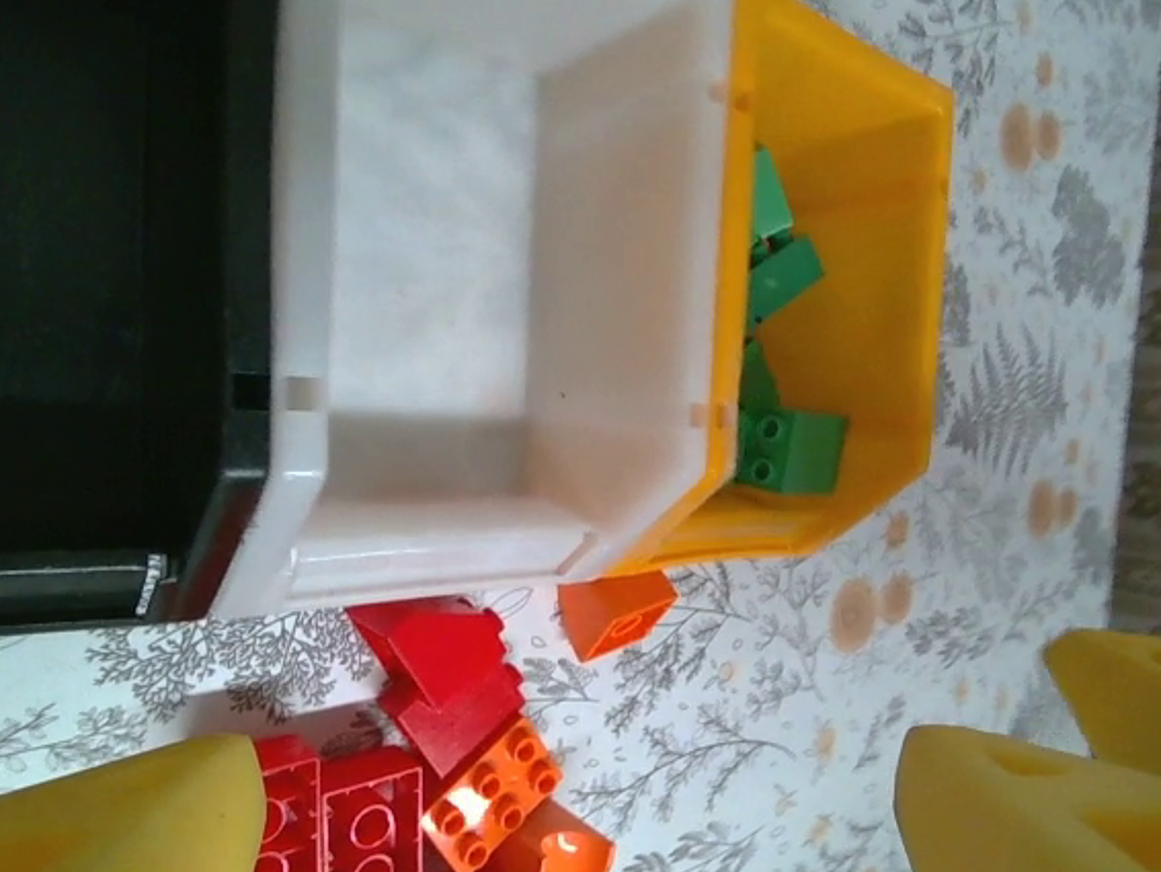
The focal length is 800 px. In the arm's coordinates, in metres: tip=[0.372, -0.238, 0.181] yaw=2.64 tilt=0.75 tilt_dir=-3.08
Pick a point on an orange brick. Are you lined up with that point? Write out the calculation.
Orange brick: at (491, 780)
Where the gripper would land, going straight down: (266, 592)
Gap right in the image ~ 0.078 m
Gap up in the image ~ -0.079 m
Image right, in the arm's axes = (cos(yaw), sin(yaw)) = (cos(2.64), sin(2.64)) = (-0.877, 0.481)
Image up, in the arm's axes = (-sin(yaw), cos(yaw)) = (-0.481, -0.877)
Move = gap right * image right + gap up * image up = 0.078 * (-0.877, 0.481) + (-0.079) * (-0.481, -0.877) = (-0.030, 0.107) m
Goal = tip + move = (0.372, -0.238) + (-0.030, 0.107) = (0.342, -0.131) m
Distance to move = sqrt((-0.030)**2 + 0.107**2) = 0.111 m
Lined up (within 0.02 m)? 0.111 >= 0.02, so no
